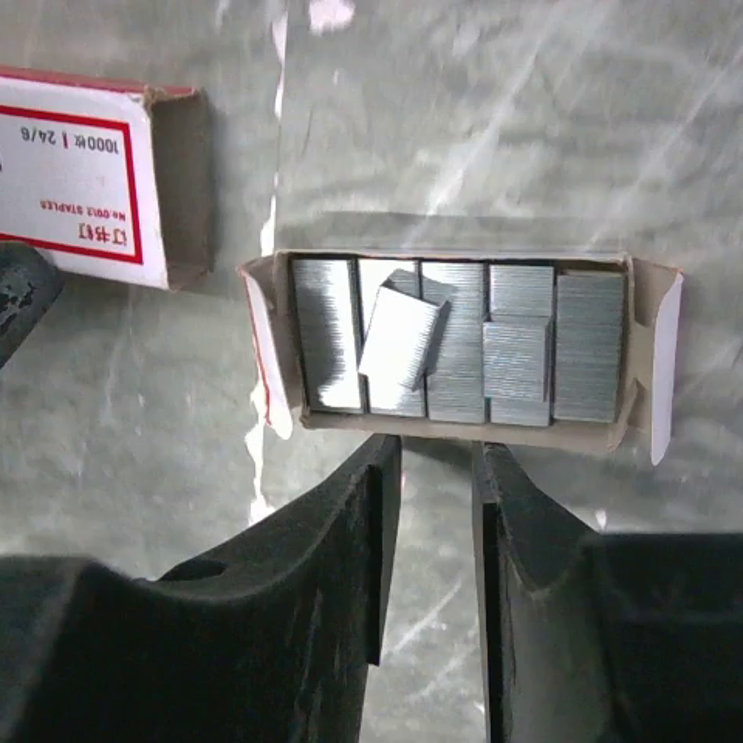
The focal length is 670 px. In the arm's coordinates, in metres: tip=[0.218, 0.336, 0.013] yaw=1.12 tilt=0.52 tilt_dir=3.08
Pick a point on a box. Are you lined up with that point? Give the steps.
Box: at (54, 161)
Where the gripper would land: (435, 451)
Offset right in the picture ≈ -0.071 m
Offset up in the picture ≈ 0.062 m
Picture right, in the arm's axes = (cos(yaw), sin(yaw)) = (cos(1.12), sin(1.12)) = (0.436, 0.900)
Picture up, in the arm's axes = (-sin(yaw), cos(yaw)) = (-0.900, 0.436)
Move = offset right × picture right + offset up × picture up = -0.071 × (0.436, 0.900) + 0.062 × (-0.900, 0.436) = (-0.087, -0.037) m
Target = tip + move = (0.218, 0.336) + (-0.087, -0.037) = (0.131, 0.299) m
Length of the move = √((-0.087)² + (-0.037)²) = 0.095 m
Lined up (within 0.02 m)? 0.095 ≥ 0.02, so no
